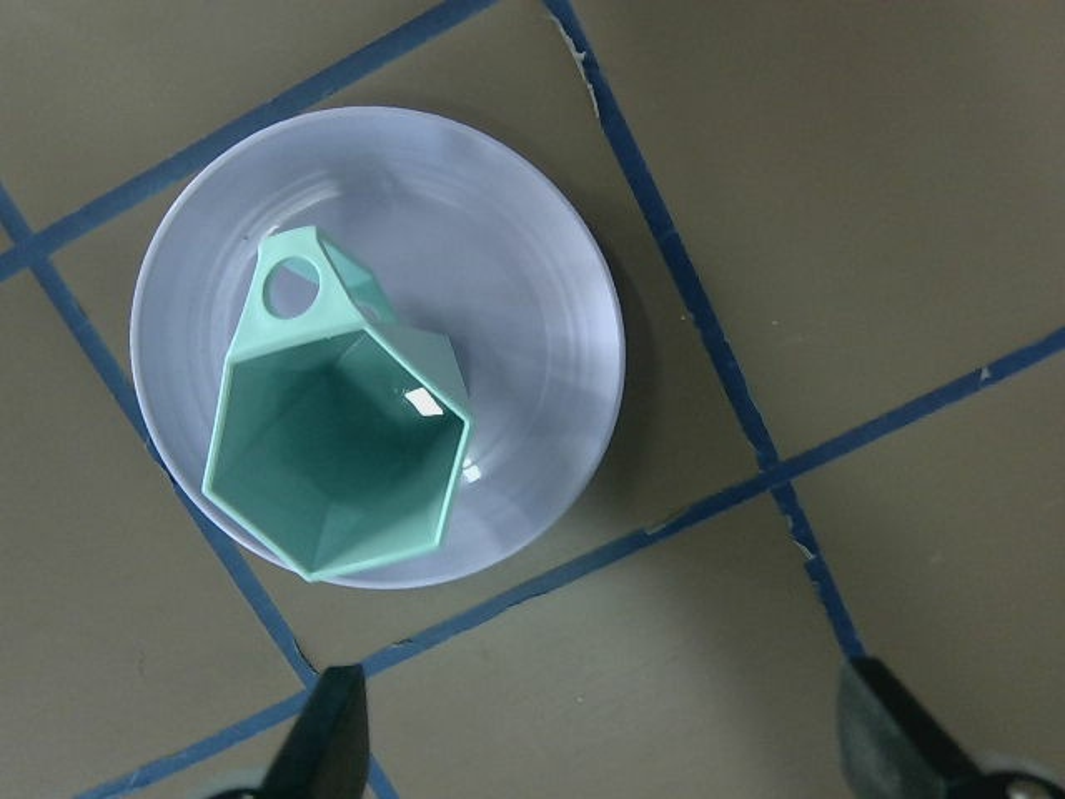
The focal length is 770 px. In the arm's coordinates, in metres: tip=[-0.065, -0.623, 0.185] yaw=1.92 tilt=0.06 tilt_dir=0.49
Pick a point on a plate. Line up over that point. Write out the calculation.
Plate: pixel (478, 250)
Where the gripper would land: (564, 465)
Gap right in the image ≈ -0.034 m
Gap up in the image ≈ 0.092 m
Image right, in the arm's axes = (cos(yaw), sin(yaw)) = (cos(1.92), sin(1.92)) = (-0.342, 0.940)
Image up, in the arm's axes = (-sin(yaw), cos(yaw)) = (-0.940, -0.342)
Move = gap right * image right + gap up * image up = -0.034 * (-0.342, 0.940) + 0.092 * (-0.940, -0.342) = (-0.075, -0.063) m
Target = tip + move = (-0.065, -0.623) + (-0.075, -0.063) = (-0.140, -0.686) m
Length of the move = sqrt((-0.075)^2 + (-0.063)^2) = 0.098 m
Lined up to begin with (within 0.02 m)? 0.098 >= 0.02, so no
